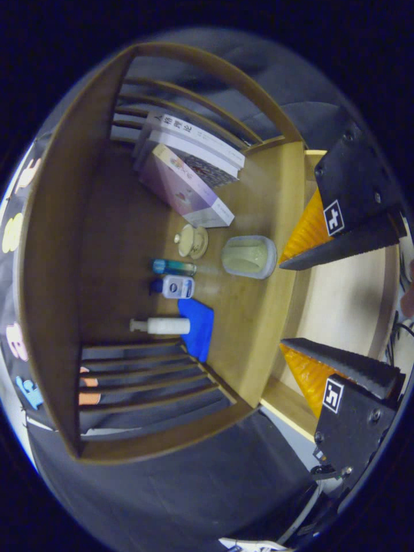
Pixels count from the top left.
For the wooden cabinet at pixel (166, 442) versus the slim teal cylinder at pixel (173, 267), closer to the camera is the wooden cabinet.
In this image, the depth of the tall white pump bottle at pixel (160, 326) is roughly 44.8 cm.
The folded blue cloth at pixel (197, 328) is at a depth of 42.7 cm.
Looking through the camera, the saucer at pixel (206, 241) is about 45.5 cm away.
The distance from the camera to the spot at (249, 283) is 33.4 cm.
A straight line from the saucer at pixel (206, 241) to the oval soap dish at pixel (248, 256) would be 19.2 cm long.
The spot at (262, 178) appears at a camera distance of 31.8 cm.
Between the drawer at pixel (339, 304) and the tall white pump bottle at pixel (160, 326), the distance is 47.6 cm.
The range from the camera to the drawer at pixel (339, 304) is 26.0 cm.
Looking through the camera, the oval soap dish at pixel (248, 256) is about 28.8 cm away.
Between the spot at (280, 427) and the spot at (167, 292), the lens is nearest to the spot at (167, 292).
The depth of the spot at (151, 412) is 77.1 cm.
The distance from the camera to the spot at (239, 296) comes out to 35.6 cm.
